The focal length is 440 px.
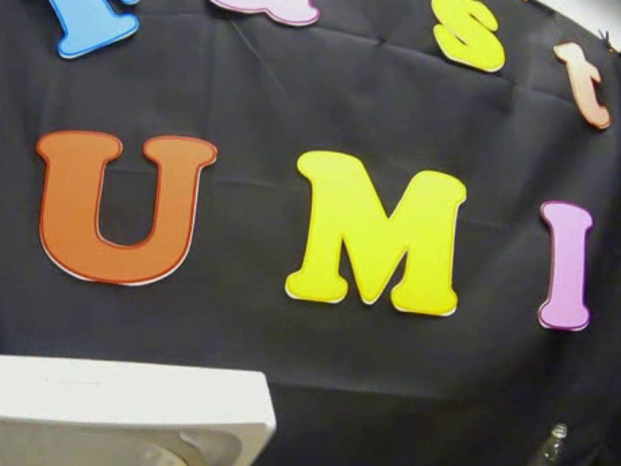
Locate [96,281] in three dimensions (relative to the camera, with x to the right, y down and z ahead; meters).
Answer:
(-0.362, 0.091, 0.663)

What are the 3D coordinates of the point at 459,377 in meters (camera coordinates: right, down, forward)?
(0.328, 0.301, 0.806)

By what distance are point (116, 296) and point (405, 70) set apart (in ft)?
2.431

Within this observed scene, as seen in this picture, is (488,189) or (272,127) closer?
(272,127)

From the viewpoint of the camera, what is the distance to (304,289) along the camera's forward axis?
749mm

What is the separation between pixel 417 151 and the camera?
2.633 feet

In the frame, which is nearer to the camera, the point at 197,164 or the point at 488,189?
the point at 197,164

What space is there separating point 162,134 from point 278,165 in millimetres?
209

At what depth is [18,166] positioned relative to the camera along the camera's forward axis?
2.062ft

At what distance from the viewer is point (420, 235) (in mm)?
796

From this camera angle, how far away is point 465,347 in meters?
0.808

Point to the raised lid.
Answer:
[74, 423]

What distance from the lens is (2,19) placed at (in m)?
0.619

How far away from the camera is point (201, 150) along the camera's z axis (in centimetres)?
71.9

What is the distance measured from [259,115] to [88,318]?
0.509 m

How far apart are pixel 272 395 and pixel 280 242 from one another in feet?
0.998

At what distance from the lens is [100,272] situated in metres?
0.666
